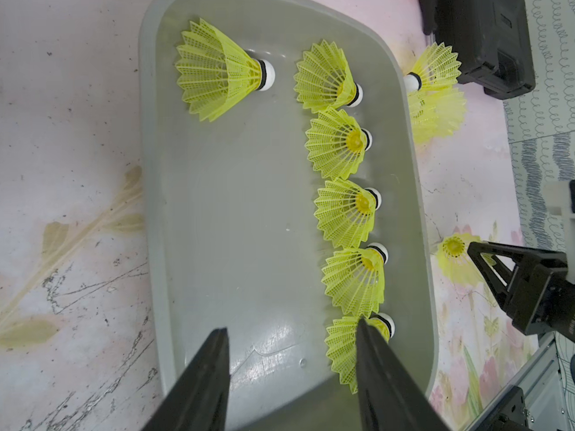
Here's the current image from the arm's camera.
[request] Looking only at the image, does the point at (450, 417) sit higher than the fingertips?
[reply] No.
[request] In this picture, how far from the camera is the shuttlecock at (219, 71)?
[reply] Depth: 21.6 cm.
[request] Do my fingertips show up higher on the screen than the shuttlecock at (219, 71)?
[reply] No.
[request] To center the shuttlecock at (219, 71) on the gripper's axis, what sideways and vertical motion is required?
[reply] Shift 5.4 cm left and 5.5 cm up.
